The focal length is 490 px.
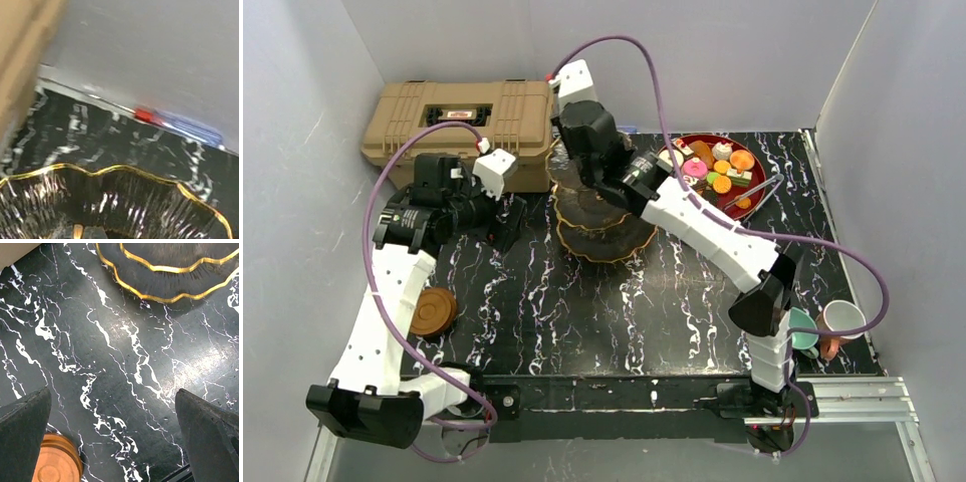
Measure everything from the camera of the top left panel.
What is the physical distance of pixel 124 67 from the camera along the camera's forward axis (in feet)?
2.012

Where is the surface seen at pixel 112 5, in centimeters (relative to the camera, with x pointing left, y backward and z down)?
(0.9, -55.5, -12.5)

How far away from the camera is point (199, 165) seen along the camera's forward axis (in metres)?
0.614

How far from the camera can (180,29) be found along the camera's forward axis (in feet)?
1.817

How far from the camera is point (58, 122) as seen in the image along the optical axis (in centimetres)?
60.7

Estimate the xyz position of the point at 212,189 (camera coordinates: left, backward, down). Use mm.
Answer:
(-115, -598, 87)

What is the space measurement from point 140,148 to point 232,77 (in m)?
0.139

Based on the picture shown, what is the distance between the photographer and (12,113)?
15.91 inches

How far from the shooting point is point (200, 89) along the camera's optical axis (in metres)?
0.605

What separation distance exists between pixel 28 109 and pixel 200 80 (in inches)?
8.30

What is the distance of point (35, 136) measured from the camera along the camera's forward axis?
58.8 cm

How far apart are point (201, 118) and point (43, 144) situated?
8.17 inches

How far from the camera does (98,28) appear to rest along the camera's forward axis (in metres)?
0.583

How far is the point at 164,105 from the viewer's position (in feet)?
2.095

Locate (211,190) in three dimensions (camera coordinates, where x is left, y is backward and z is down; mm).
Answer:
(-113, -597, 88)
